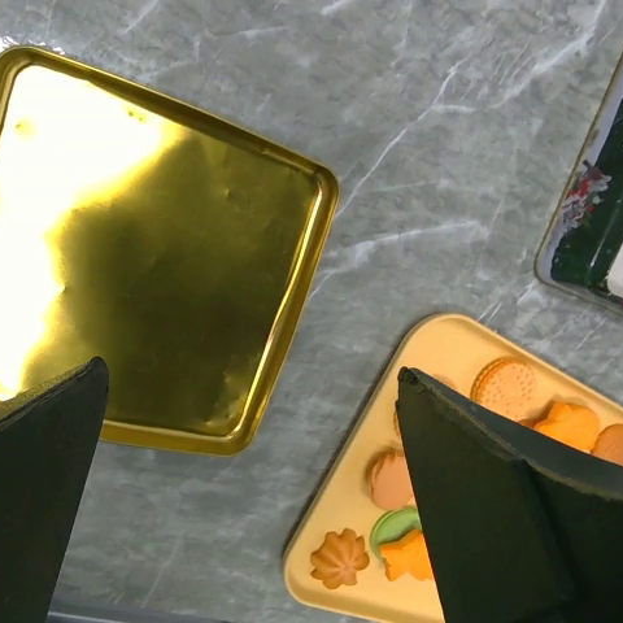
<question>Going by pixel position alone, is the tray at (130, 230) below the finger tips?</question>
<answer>No.</answer>
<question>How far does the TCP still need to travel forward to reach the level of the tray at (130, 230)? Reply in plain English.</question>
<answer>Approximately 117 mm.</answer>
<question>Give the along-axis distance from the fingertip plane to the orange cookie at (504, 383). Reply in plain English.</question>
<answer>104 mm more.</answer>
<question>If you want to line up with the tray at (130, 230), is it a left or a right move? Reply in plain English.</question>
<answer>The answer is left.</answer>
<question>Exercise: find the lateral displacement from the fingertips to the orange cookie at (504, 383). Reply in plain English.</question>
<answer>Estimate: 164 mm to the right.</answer>
